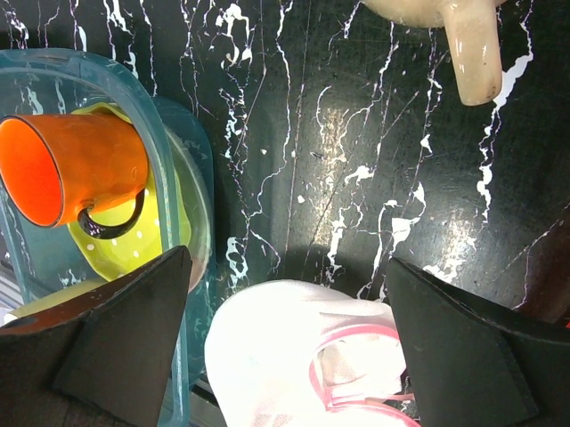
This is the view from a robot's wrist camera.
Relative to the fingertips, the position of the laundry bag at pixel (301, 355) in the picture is lower.
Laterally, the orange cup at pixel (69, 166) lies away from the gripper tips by 15.7 centimetres to the left.
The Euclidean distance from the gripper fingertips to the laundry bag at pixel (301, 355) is 12.9 centimetres.
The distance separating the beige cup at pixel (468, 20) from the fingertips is 11.8 centimetres.
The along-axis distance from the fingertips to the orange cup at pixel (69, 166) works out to 11.0 centimetres.
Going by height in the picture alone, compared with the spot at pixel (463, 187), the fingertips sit lower.
